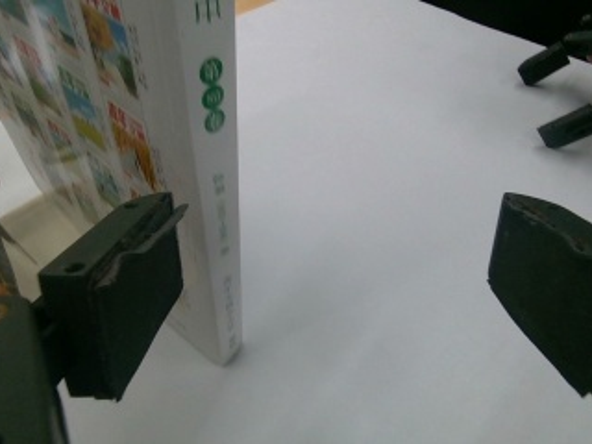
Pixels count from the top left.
> What distance is there between point (60, 23) and the white book at (211, 167)?
(A) 35mm
(B) 136mm
(C) 68mm
C
> Need depth of point (548, 369) from the camera.
(A) 862mm
(B) 1744mm
(C) 426mm
(D) 210mm
D
> How far from the camera would you say point (226, 172) is?
(A) 50mm
(B) 30mm
(C) 136mm
(D) 82mm
C
